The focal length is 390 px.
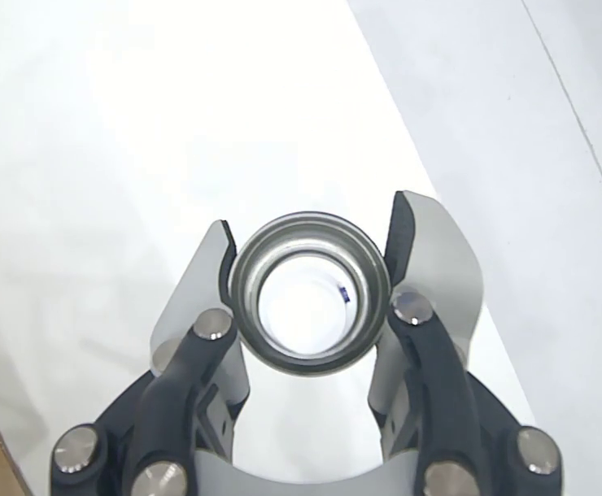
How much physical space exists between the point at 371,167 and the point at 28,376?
25.4 centimetres

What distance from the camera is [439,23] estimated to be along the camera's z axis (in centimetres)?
78.3

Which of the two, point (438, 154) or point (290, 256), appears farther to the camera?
point (438, 154)

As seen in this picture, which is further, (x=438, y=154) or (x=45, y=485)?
(x=438, y=154)

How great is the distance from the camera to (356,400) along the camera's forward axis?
250mm

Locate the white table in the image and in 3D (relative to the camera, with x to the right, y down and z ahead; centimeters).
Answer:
(83, 46), at (-13.5, -12.1, 23.5)

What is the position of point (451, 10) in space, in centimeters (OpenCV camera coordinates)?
(32.7, -50.9, 77.7)

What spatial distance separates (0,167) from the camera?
25.0 centimetres

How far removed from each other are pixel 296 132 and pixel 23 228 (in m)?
0.18

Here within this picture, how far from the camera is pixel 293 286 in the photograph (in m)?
0.10

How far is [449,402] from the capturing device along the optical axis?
0.07 m

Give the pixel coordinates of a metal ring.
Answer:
[307, 280]

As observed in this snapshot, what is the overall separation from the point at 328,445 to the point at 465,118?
746 mm

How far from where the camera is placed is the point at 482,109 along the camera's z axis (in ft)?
2.59

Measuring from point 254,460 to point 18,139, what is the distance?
0.25 metres

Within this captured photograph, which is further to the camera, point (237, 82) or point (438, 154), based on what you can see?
point (438, 154)

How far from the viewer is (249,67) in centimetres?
22.9

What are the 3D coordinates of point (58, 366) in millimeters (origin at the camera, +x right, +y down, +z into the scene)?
(-153, 76, 264)

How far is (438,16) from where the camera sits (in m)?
0.78
